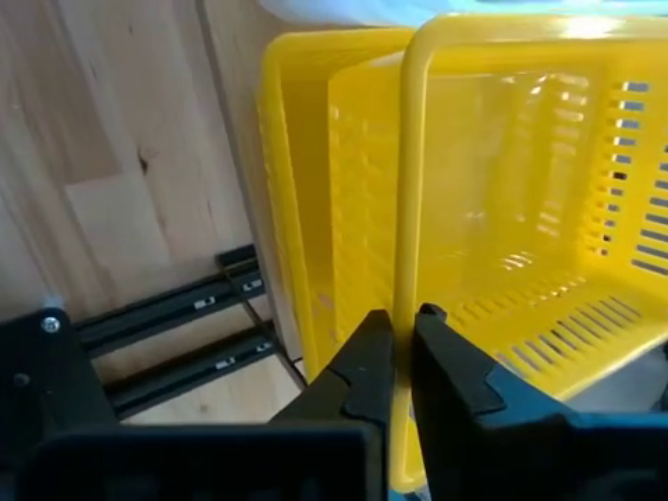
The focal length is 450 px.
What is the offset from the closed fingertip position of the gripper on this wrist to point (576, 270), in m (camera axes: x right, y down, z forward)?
(0.124, -0.007, 0.144)

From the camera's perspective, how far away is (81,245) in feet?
0.993

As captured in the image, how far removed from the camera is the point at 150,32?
0.925ft

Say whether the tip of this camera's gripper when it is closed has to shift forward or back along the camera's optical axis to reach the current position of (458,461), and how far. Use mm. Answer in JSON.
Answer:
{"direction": "back", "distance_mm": 43}

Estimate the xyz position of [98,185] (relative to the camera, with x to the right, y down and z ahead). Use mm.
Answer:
(-151, -42, 296)

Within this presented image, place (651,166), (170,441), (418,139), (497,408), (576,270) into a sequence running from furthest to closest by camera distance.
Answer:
(576,270) → (651,166) → (418,139) → (497,408) → (170,441)

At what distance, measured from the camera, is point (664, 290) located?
224mm

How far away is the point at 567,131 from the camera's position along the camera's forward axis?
23.2 centimetres

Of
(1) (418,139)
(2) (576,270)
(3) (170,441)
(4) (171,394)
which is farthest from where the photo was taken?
(4) (171,394)

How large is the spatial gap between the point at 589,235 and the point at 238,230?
240 millimetres

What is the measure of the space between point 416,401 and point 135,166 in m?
0.273

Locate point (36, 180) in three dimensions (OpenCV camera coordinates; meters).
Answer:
(-0.179, -0.042, 0.280)

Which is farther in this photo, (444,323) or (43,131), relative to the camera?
(43,131)

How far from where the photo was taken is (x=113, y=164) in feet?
0.973

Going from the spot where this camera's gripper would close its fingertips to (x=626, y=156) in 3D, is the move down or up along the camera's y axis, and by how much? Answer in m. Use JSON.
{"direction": "up", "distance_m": 0.068}

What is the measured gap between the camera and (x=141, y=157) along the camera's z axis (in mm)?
302

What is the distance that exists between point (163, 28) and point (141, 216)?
0.121m

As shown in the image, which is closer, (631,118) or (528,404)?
(528,404)

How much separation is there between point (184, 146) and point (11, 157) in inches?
3.84

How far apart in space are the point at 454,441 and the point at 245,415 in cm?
37.1

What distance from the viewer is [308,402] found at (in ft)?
0.207

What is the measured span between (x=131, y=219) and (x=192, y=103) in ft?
0.290

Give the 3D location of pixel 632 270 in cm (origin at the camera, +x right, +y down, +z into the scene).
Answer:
(16.1, 1.1, 23.5)

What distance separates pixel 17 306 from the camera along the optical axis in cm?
29.8

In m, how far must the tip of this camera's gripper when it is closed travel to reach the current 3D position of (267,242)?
0.101

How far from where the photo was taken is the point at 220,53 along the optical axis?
0.166 m

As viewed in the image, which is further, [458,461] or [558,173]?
[558,173]
